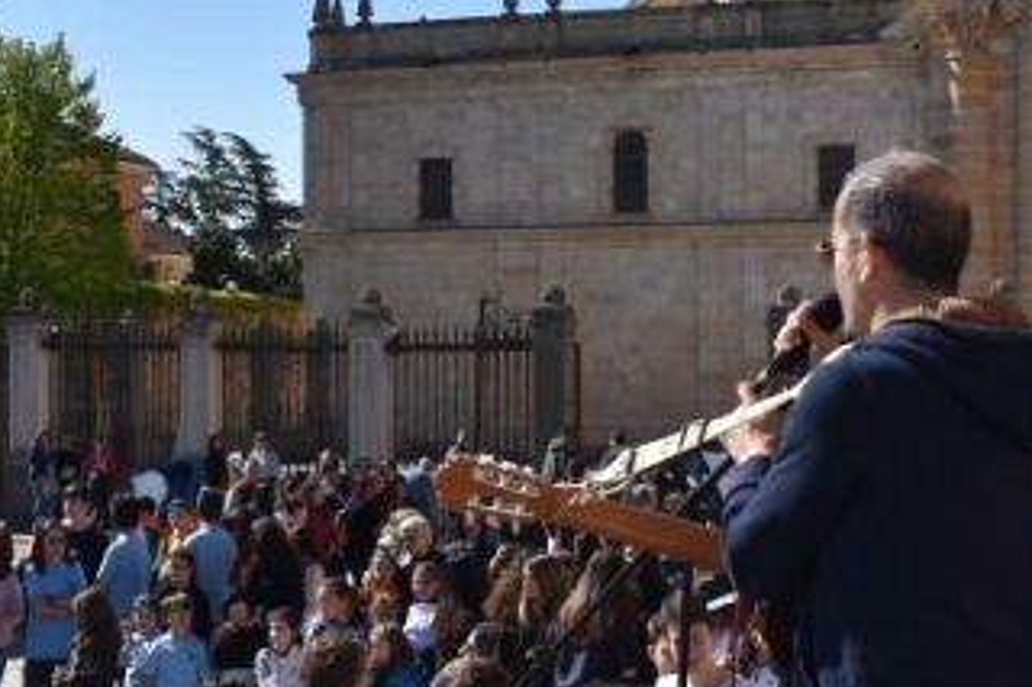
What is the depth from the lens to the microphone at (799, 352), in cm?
466.4
